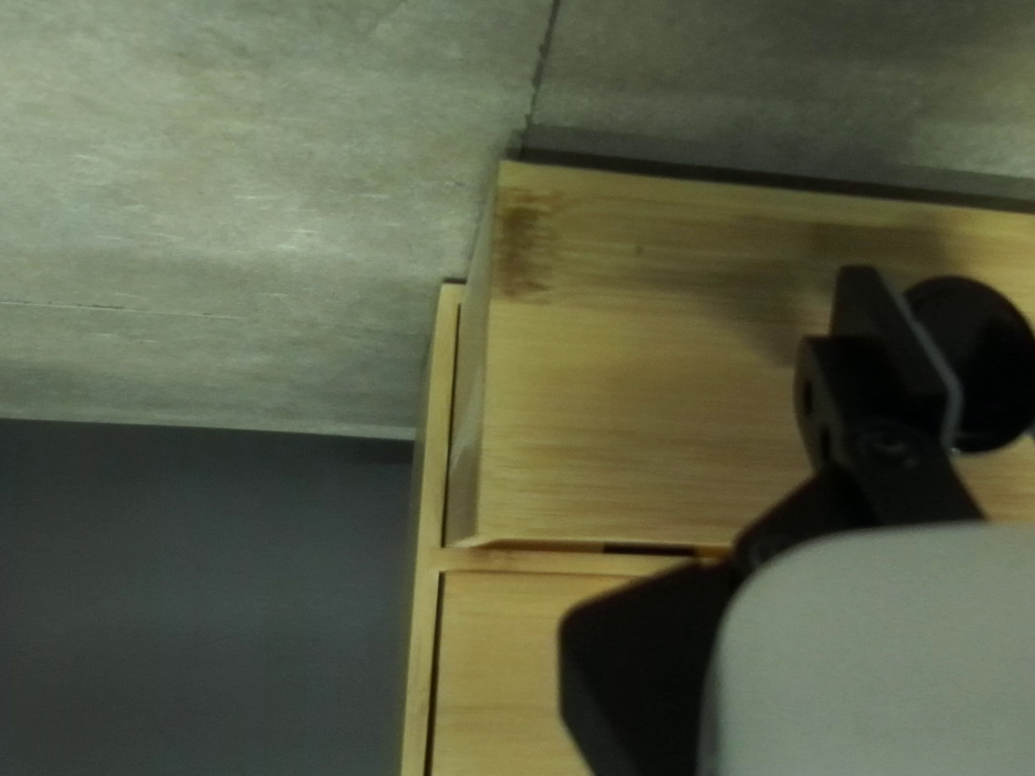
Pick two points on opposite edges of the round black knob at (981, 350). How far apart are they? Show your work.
Physical size ~ 2.9 cm
Edges: (957, 275), (1011, 441)
Size in the image = sqrt((1011 - 957)**2 + (441 - 275)**2) = 175 px
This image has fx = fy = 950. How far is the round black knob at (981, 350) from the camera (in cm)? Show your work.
Distance from the camera = focal length * physical size / size in the image = 950 * 2.9 / 175 = 15.7 cm
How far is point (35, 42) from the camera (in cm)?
16.7
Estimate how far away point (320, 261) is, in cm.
28.1
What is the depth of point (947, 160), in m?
0.202
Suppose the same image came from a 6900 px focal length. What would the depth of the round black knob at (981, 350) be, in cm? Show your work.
Distance from the camera = focal length * physical size / size in the image = 6900 * 2.9 / 175 = 114.3 cm
